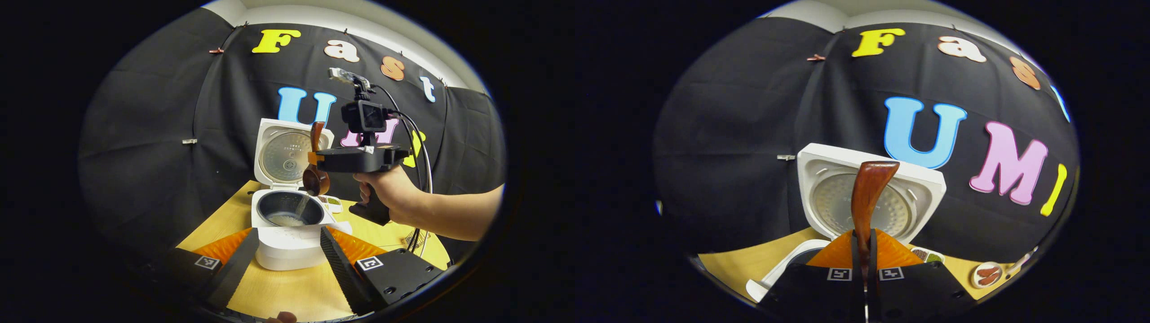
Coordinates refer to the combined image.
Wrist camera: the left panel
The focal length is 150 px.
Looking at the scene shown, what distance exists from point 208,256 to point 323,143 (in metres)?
0.43

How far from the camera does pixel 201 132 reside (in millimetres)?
743

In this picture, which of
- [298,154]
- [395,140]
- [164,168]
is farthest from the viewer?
[395,140]

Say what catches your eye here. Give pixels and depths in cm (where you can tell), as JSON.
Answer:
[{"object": "wooden spoon", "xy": [315, 177]}, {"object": "white rice cooker", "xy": [287, 243], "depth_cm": 22.2}, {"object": "dark inner pot", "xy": [289, 208], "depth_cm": 49.9}, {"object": "wooden table", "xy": [292, 292]}]

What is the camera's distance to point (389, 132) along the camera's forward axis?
0.70 meters

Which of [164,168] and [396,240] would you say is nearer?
[396,240]

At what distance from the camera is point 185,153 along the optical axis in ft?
2.26

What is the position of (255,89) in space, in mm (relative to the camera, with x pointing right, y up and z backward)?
(-192, 494, -729)

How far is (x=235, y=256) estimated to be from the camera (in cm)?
8.2

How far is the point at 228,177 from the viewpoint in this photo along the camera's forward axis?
87.1cm

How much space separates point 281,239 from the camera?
9.07 inches

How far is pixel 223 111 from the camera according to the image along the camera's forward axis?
753mm

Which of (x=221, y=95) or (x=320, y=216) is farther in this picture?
(x=221, y=95)

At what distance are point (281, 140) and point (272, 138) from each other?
0.03 meters

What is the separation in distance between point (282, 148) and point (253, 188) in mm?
436

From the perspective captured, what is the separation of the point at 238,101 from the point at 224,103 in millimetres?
86

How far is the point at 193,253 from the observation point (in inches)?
2.63

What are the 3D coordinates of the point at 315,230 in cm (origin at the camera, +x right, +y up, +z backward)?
(6.0, -16.1, -27.0)
